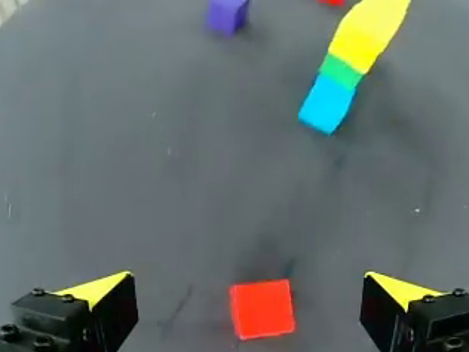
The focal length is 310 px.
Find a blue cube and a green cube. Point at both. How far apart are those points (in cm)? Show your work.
Blue cube: pixel (328, 103), depth ≈ 22.3 cm
Green cube: pixel (334, 67), depth ≈ 20.3 cm
Gap in the image plane ≈ 2.1 cm
Depth gap = 22.3 − 20.3 = 2.0 cm
Distance = √(gap in the image plane² + depth gap²) = √(2.1² + 2.0²) = 2.9 cm
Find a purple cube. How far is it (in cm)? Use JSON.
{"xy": [229, 0], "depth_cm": 24.6}
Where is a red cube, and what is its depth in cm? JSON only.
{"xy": [261, 305], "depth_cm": 15.6}
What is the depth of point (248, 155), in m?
0.224
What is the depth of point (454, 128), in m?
0.276
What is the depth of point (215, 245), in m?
0.194
